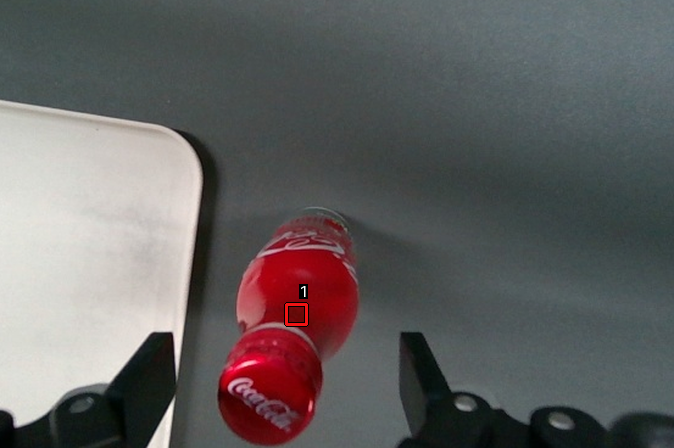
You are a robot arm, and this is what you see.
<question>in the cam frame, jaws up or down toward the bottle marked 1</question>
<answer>up</answer>
